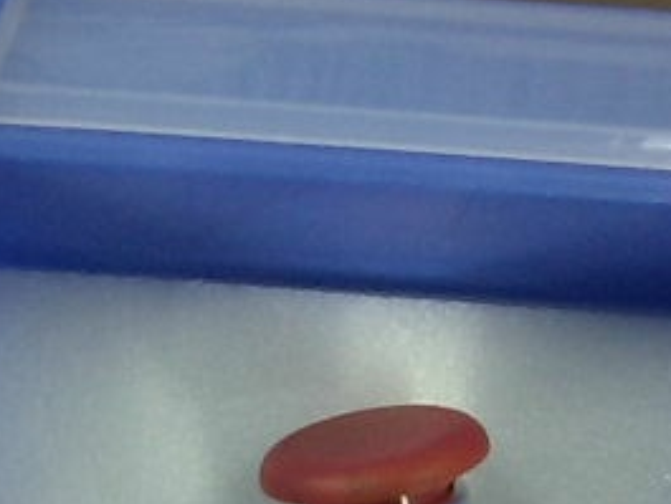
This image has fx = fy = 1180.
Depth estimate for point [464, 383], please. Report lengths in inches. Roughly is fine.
About 9 inches
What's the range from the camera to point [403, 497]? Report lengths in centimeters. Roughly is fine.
About 19 centimeters
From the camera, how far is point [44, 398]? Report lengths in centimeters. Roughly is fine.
About 22 centimeters
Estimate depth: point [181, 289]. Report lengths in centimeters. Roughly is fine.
About 22 centimeters
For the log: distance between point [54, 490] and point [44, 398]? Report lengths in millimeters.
About 17 millimeters
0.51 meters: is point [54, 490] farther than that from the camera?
No
